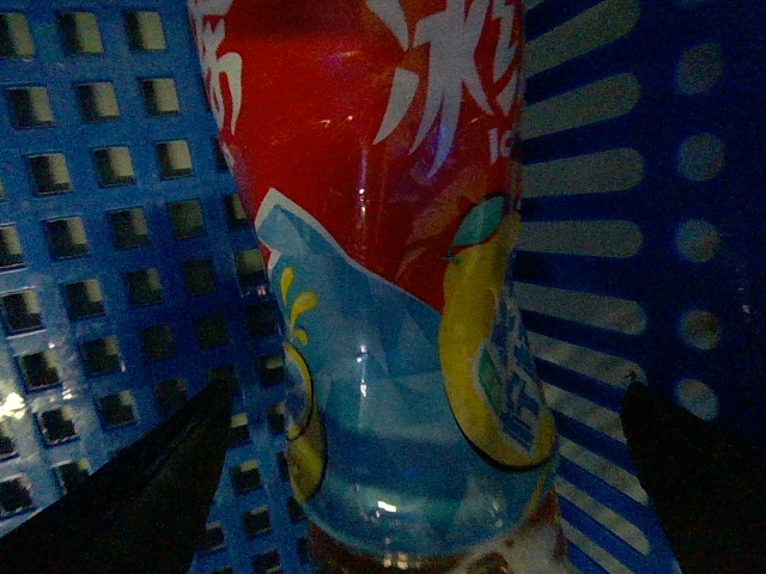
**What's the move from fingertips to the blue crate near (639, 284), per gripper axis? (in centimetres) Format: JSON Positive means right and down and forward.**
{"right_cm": 4.6, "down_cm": -2.2, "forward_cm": 1.1}

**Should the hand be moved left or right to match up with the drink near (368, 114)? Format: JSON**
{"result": "left"}

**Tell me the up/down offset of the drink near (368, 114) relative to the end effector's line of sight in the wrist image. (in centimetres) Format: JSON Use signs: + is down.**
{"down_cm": -5.7}

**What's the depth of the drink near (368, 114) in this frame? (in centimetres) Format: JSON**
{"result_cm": 7.3}

